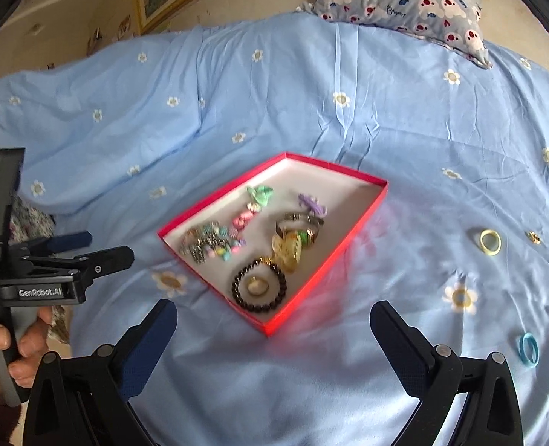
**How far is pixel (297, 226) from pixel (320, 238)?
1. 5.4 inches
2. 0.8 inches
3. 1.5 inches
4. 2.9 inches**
3

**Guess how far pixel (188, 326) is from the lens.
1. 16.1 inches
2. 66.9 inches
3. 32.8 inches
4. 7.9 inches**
4

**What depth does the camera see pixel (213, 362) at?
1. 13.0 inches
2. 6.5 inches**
2

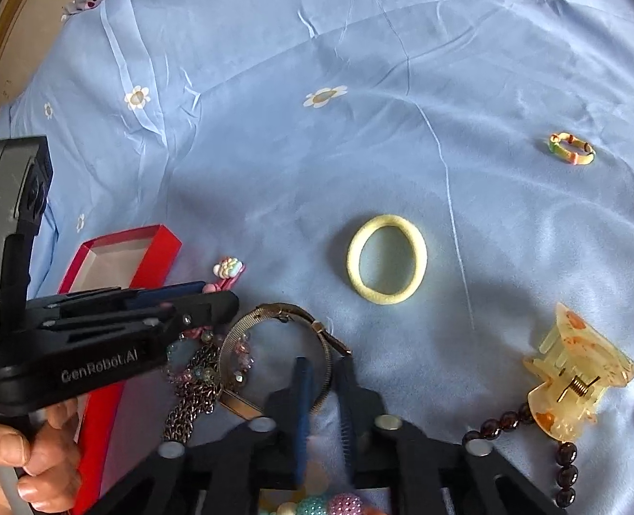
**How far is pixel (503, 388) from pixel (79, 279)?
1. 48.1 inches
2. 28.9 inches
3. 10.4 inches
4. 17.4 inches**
4

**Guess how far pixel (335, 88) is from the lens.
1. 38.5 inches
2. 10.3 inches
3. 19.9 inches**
2

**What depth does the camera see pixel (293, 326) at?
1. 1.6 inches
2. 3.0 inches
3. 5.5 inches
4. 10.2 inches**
3

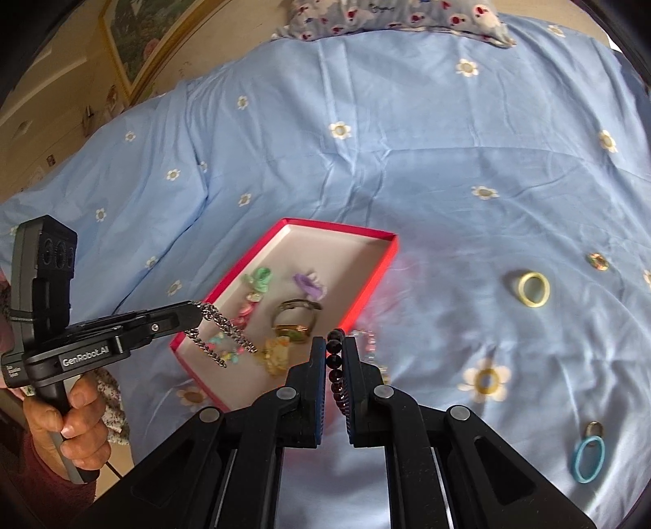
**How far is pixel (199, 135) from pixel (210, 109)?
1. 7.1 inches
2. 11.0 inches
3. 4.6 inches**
3

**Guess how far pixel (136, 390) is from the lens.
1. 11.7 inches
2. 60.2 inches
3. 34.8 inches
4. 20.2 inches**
1

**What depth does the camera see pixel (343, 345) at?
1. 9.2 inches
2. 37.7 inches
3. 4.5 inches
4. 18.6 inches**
3

